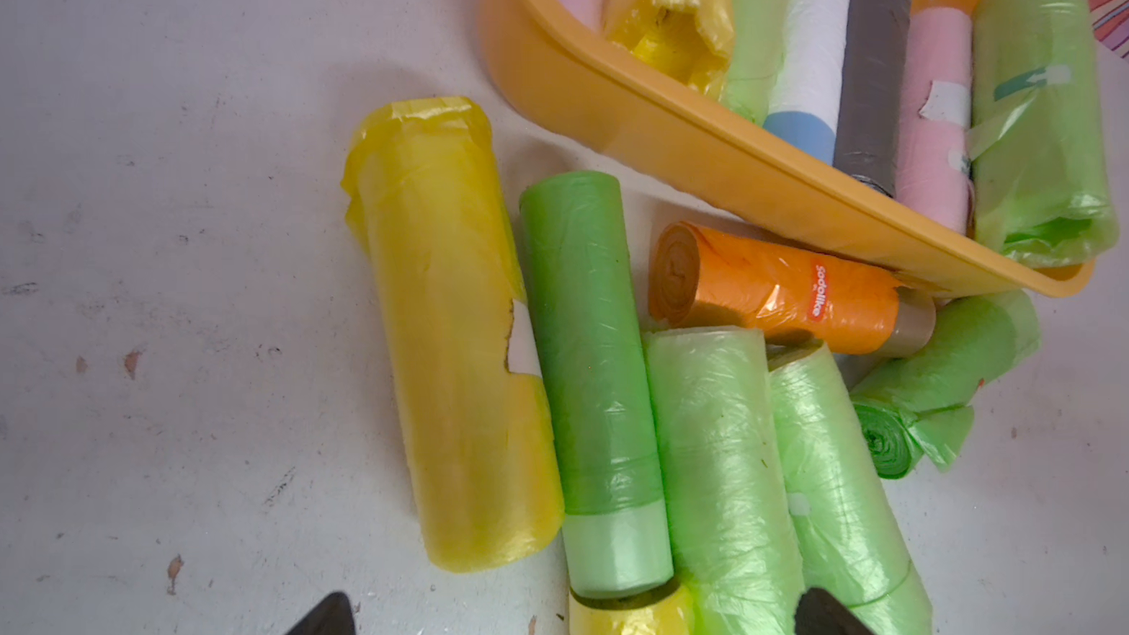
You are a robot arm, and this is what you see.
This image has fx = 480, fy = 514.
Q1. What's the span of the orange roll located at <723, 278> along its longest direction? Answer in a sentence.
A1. In real life, the orange roll located at <723, 278> is about 0.149 meters long.

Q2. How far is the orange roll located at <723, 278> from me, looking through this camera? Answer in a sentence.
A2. The distance from the camera to the orange roll located at <723, 278> is 0.198 meters.

